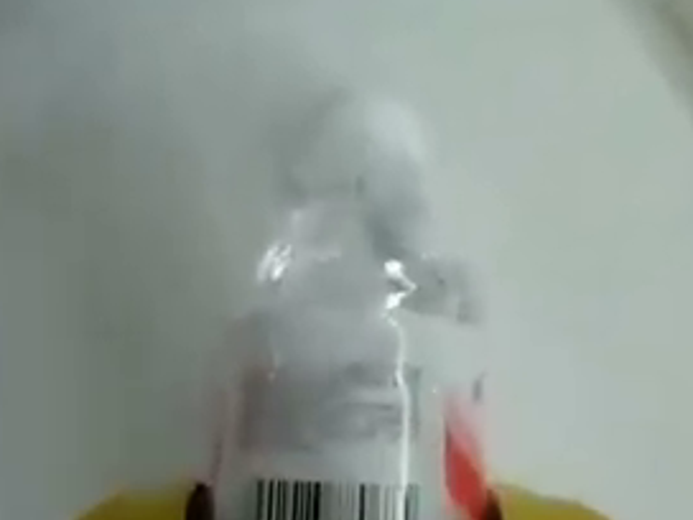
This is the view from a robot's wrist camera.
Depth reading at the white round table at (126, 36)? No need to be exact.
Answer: 19 centimeters.
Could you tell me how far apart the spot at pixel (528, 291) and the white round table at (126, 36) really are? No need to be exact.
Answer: 18 centimeters.
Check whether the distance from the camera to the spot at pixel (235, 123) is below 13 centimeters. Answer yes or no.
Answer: No.
